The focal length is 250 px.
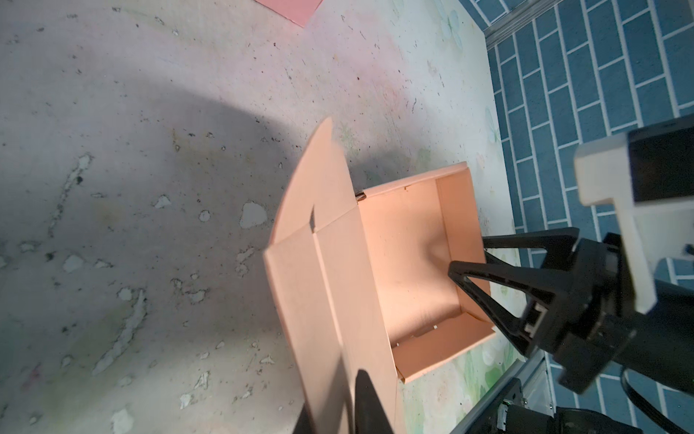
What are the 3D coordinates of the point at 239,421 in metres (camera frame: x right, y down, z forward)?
(-0.070, 0.124, 0.148)

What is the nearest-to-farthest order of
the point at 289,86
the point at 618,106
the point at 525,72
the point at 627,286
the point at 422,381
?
the point at 627,286
the point at 289,86
the point at 422,381
the point at 618,106
the point at 525,72

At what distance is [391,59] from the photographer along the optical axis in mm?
354

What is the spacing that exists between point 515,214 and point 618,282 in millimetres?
569

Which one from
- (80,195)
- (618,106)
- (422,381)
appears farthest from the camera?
(618,106)

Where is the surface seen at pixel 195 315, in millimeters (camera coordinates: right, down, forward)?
(-93, 57, 145)

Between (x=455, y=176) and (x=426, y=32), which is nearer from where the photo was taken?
(x=455, y=176)

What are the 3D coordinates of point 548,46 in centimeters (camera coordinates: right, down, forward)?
(47.7, -37.4, 64.1)

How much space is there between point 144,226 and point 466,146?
1.630 feet

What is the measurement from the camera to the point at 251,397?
156 mm

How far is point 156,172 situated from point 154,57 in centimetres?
6.9

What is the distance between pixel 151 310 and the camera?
132mm

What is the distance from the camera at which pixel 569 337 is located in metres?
0.154

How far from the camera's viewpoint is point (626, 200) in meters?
0.138

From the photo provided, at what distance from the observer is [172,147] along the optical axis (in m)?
0.156

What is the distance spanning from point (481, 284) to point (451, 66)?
425mm

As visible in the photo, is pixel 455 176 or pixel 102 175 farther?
pixel 455 176

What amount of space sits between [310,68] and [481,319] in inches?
11.44

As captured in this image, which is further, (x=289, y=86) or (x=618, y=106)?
(x=618, y=106)

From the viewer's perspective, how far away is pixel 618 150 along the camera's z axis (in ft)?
0.451

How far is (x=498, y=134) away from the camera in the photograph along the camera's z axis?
0.634 meters

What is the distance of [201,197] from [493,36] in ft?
2.799

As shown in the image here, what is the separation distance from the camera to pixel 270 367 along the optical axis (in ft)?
0.550
